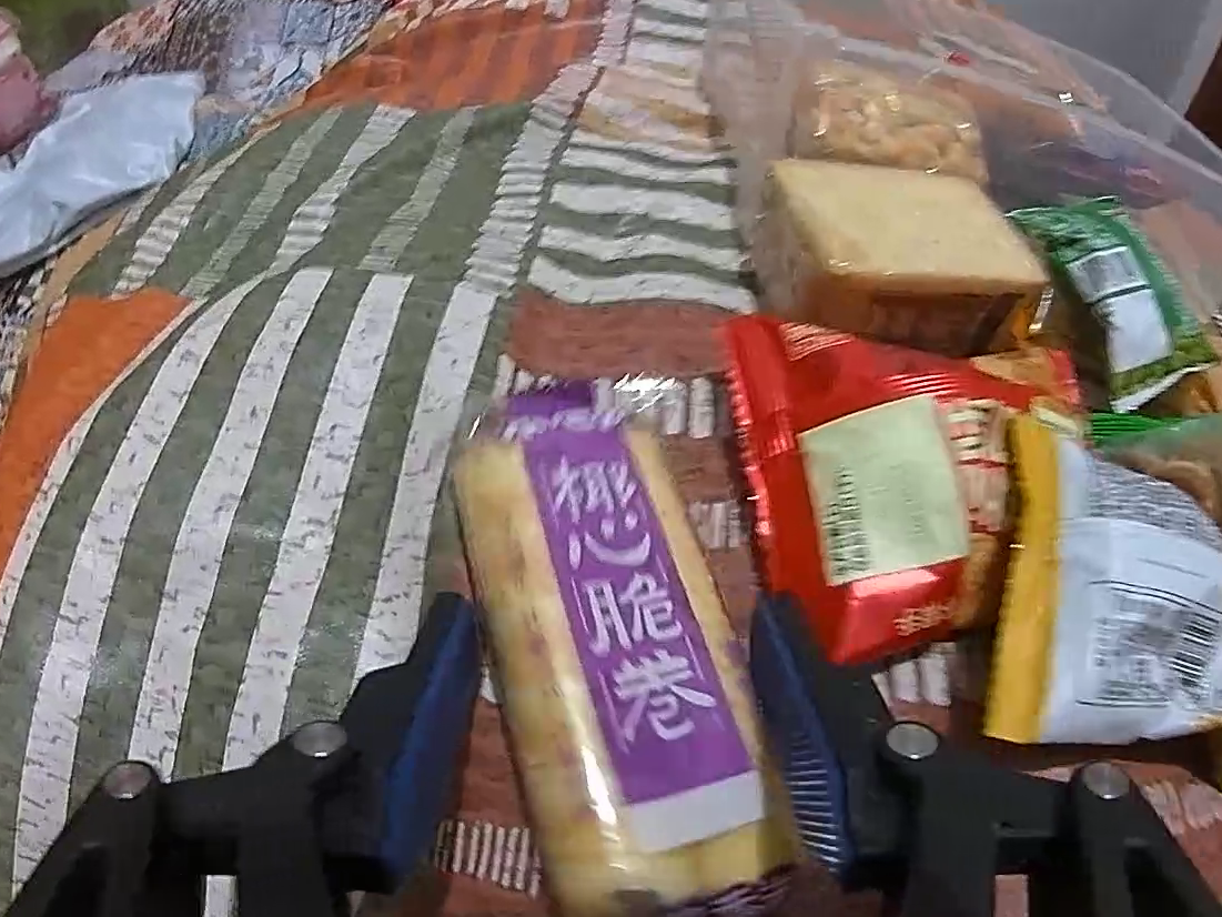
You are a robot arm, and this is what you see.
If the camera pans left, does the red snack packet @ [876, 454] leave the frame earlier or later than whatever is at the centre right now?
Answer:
earlier
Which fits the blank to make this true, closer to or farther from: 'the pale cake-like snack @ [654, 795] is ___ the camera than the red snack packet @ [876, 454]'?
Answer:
closer to
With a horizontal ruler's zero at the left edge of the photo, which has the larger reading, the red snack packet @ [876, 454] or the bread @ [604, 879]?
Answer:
the red snack packet
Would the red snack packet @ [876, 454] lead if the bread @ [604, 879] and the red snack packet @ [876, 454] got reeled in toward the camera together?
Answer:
no
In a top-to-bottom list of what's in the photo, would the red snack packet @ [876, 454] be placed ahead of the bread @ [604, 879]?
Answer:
yes
